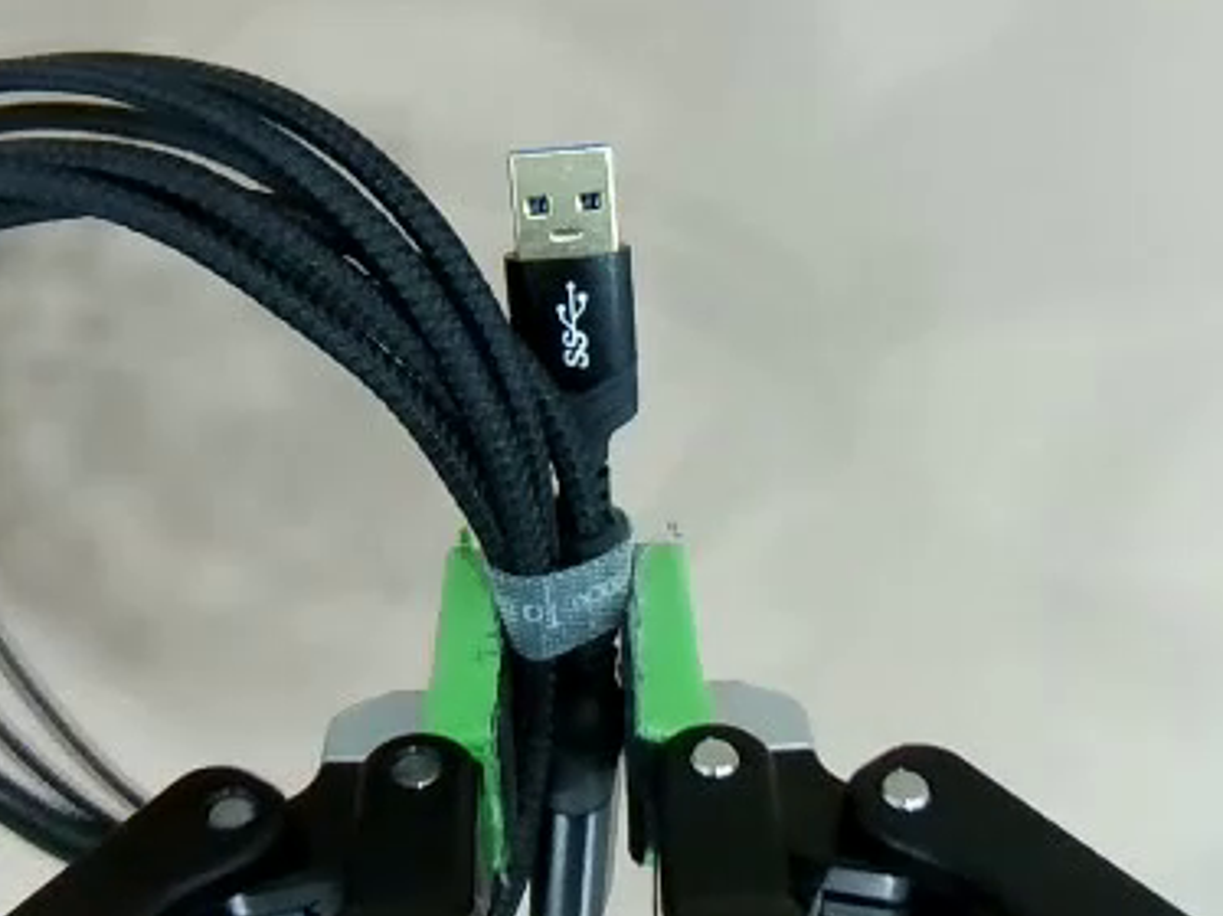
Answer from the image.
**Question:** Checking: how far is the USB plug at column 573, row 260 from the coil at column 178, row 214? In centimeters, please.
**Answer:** 4 centimeters

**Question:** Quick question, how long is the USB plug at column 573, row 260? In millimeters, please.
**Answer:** 31 millimeters

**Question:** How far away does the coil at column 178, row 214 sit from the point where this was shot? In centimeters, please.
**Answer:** 12 centimeters

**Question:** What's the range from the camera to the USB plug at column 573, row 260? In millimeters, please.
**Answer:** 130 millimeters

